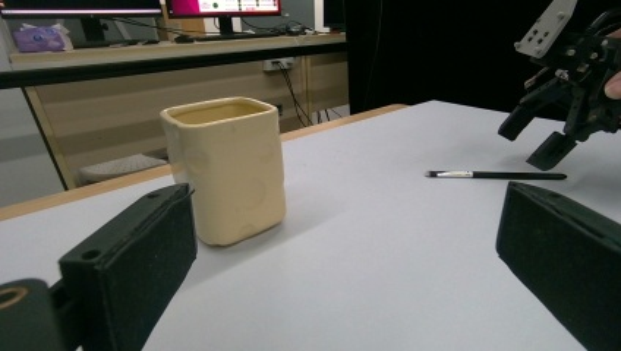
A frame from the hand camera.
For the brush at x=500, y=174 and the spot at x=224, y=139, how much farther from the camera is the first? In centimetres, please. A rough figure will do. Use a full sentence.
Seen from the camera, the brush at x=500, y=174 lies further off than the spot at x=224, y=139 by about 14 centimeters.

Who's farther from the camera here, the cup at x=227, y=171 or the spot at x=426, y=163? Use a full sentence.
Of the pair the cup at x=227, y=171 and the spot at x=426, y=163, the one farther out is the spot at x=426, y=163.

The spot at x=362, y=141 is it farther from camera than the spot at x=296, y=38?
No

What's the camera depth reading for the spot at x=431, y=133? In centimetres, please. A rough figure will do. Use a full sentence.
The photo places the spot at x=431, y=133 at a depth of 52 centimeters.

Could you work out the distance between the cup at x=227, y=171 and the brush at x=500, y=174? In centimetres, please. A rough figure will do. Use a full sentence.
The cup at x=227, y=171 and the brush at x=500, y=174 sit about 31 centimeters from each other.

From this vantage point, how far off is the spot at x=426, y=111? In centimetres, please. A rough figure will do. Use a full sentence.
The range from the camera to the spot at x=426, y=111 is 65 centimeters.

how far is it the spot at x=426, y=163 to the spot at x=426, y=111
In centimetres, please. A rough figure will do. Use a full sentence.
As the crow flies, the spot at x=426, y=163 to the spot at x=426, y=111 is 27 centimeters.

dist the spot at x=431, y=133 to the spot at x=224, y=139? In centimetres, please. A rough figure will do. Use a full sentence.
The estimated distance from the spot at x=224, y=139 to the spot at x=431, y=133 is 39 centimeters.

